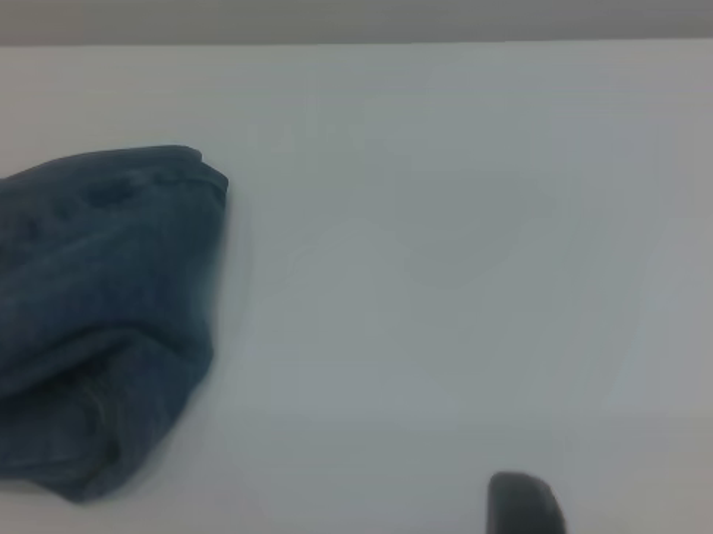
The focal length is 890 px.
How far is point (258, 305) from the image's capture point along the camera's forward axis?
55.0 cm

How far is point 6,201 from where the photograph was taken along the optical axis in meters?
0.613

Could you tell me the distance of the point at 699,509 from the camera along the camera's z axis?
0.445 metres

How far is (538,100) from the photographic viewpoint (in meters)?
0.668

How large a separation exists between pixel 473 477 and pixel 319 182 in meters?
0.248

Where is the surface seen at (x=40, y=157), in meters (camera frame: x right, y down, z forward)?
(-0.230, -0.080, 0.657)

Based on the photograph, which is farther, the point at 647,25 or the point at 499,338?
the point at 647,25

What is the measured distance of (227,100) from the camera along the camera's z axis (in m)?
0.690

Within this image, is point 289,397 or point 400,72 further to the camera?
point 400,72

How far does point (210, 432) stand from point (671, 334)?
0.270 m

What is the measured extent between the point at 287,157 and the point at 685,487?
346 millimetres

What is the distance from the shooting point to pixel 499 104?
0.666 m

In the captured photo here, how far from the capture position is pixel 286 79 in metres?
0.703

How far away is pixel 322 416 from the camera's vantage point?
1.621ft

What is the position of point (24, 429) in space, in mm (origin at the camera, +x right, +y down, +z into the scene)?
(-185, 91, 498)

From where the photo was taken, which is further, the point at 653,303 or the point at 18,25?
the point at 18,25

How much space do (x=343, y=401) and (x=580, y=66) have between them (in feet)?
1.145

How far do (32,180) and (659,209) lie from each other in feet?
1.389

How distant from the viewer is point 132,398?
1.660 ft

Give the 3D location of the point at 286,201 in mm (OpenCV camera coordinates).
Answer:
(-48, -45, 612)

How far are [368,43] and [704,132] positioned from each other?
29.4 cm
